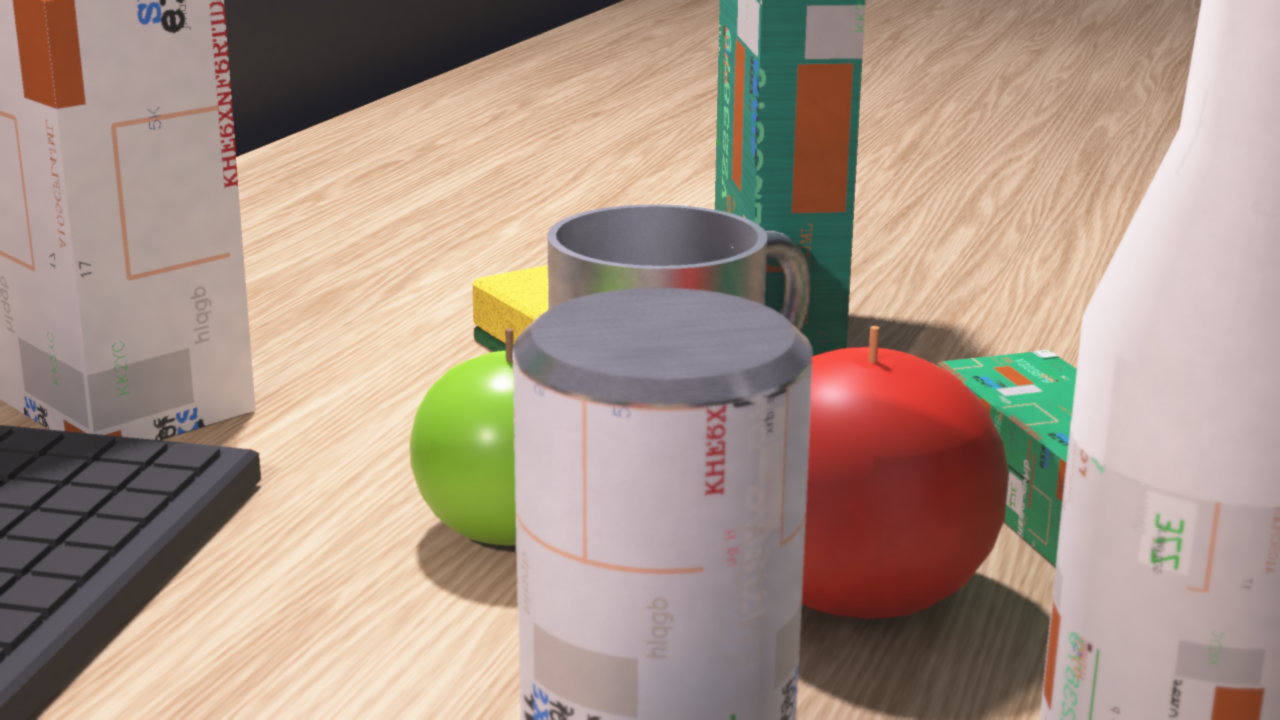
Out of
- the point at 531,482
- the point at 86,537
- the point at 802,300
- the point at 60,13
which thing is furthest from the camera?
the point at 802,300

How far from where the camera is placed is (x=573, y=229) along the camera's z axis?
617 millimetres

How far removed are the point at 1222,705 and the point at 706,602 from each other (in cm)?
10.5

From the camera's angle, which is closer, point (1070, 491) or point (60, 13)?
point (1070, 491)

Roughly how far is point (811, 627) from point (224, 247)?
0.850ft

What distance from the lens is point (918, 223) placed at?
34.97 inches

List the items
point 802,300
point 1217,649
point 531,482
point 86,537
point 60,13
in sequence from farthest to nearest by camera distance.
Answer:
point 802,300 → point 60,13 → point 86,537 → point 531,482 → point 1217,649

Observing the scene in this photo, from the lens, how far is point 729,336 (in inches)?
14.88

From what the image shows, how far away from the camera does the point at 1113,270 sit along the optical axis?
1.095 feet

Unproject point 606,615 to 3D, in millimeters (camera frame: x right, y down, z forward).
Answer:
(-7, 55, 372)

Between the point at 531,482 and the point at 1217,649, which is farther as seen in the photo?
the point at 531,482

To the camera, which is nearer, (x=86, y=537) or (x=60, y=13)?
(x=86, y=537)

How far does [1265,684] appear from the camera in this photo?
0.33m

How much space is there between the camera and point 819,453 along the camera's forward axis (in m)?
0.47

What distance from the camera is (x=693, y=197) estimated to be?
0.93 m

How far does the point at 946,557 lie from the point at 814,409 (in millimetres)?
54

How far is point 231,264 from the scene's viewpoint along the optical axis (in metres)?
0.62

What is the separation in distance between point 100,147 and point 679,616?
306 millimetres

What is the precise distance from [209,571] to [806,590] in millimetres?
185

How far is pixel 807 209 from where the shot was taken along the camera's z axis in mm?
649

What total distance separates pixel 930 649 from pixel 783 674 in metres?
0.11

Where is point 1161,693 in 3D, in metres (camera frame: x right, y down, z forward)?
(0.101, 0.065, 0.336)

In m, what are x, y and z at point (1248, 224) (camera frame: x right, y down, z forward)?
(0.109, -0.024, 0.309)
